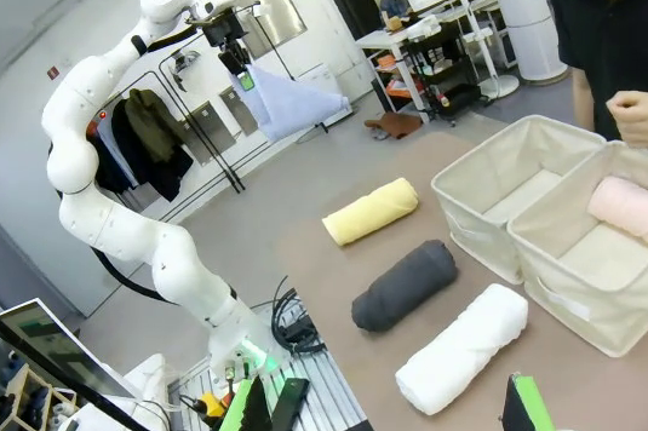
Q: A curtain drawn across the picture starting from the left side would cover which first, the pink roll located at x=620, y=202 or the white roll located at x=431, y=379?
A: the white roll
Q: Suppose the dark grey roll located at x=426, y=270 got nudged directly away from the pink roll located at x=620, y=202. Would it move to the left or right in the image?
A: left
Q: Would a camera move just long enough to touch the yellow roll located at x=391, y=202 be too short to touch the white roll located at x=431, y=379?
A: no
